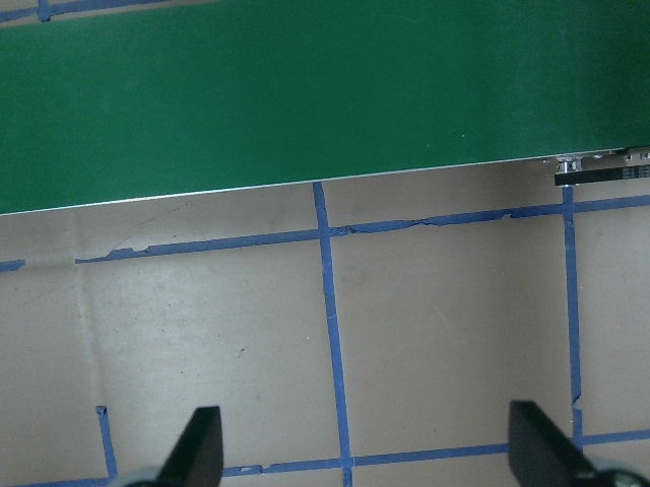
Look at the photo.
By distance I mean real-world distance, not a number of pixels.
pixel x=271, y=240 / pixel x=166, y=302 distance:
12.5 cm
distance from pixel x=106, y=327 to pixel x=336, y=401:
24.8 cm
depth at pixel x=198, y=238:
46.9 cm
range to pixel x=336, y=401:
48.4 cm
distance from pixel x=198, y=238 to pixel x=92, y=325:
14.3 cm
